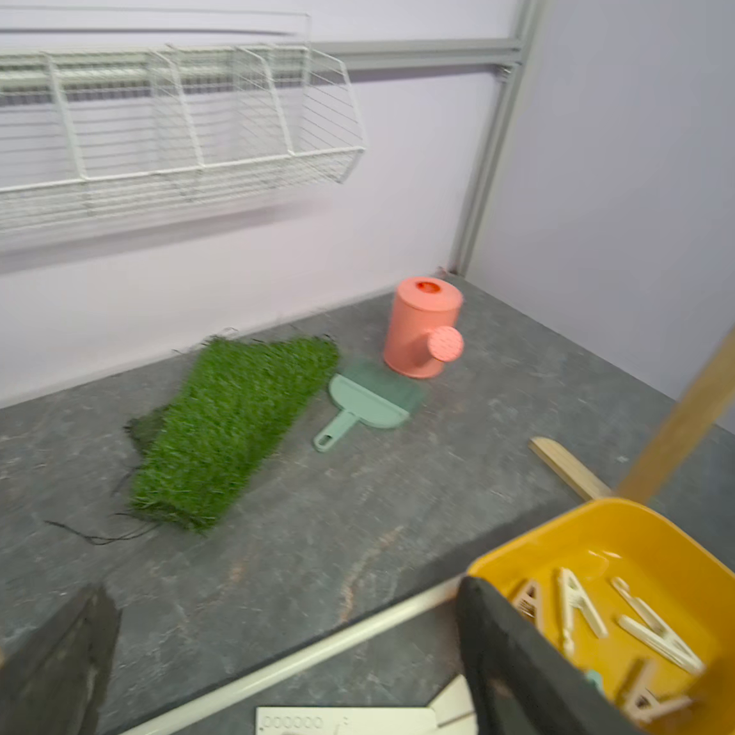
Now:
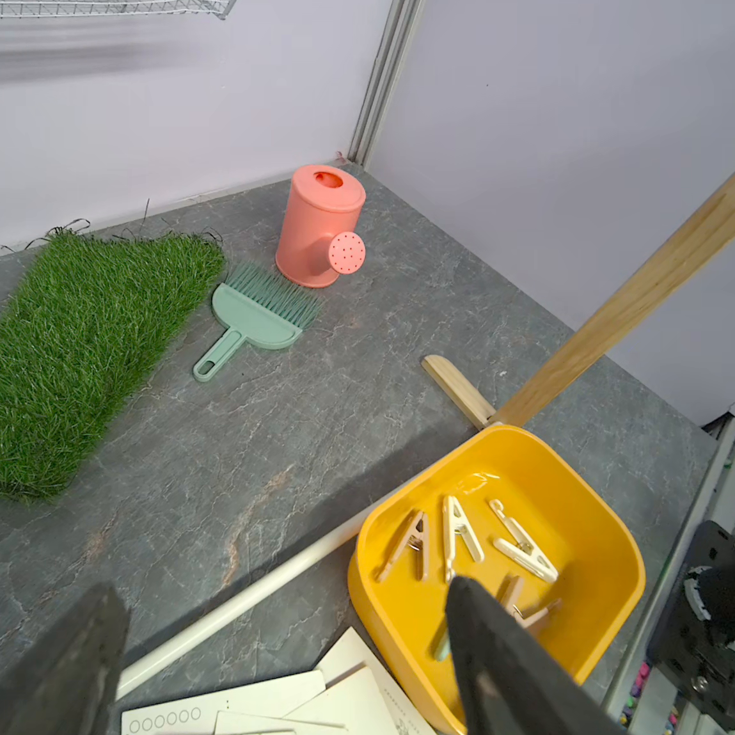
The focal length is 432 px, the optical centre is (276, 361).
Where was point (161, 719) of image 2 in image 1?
[288, 720]
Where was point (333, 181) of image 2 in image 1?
[432, 288]
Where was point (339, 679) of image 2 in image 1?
[450, 721]
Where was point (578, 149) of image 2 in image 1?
[679, 245]
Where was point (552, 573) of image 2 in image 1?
[694, 662]
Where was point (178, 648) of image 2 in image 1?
[303, 664]
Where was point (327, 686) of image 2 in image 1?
[439, 726]
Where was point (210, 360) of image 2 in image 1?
[328, 434]
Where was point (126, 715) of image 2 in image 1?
[260, 710]
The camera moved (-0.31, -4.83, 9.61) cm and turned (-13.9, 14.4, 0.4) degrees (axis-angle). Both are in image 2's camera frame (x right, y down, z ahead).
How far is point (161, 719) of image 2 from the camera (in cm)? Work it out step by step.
Same point in image 1: (288, 720)
Lens distortion: small, but non-square pixels can throw off triangulation
Depth by eye ≈ 29.3 cm
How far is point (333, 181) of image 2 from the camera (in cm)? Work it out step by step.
Same point in image 1: (432, 288)
Lens distortion: small, but non-square pixels can throw off triangulation
Depth by eye ≈ 54.6 cm
